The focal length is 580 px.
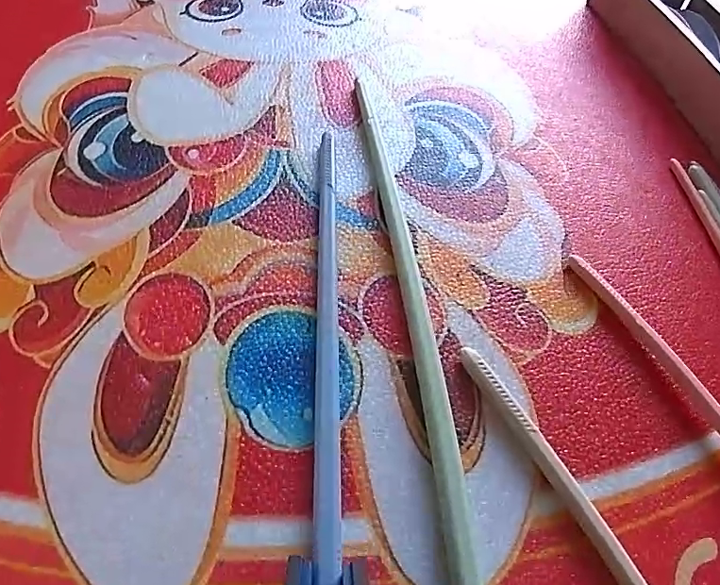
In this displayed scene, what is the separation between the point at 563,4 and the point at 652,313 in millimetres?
241

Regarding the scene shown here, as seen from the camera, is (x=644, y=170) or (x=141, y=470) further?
(x=644, y=170)

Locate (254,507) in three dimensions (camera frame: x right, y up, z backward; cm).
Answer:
(-2.5, -4.9, -12.7)

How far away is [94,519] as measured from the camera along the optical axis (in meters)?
0.118

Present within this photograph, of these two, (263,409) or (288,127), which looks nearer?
(263,409)

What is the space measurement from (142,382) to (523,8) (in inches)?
11.56

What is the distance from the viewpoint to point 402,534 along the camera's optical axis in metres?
0.129

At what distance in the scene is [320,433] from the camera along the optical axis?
13.8 centimetres

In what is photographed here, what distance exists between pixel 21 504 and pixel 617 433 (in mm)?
164

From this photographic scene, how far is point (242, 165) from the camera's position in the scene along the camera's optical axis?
188mm

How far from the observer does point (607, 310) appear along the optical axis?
0.595ft

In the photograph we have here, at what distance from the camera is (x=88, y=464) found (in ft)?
0.411

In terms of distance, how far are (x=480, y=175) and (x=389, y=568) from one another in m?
0.139

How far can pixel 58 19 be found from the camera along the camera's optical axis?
236 mm

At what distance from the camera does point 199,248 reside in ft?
0.545

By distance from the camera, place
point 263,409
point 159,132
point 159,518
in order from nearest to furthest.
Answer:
point 159,518
point 263,409
point 159,132

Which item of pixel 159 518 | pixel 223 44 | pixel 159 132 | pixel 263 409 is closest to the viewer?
pixel 159 518

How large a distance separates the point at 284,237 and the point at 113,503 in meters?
0.090

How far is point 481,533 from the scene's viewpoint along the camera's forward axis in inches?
5.22

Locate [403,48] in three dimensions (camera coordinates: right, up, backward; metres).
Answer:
(0.020, 0.112, -0.248)

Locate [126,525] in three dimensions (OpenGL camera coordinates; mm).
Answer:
(-54, -52, -119)

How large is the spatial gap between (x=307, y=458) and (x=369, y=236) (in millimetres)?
73

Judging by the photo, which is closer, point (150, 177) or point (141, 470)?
point (141, 470)
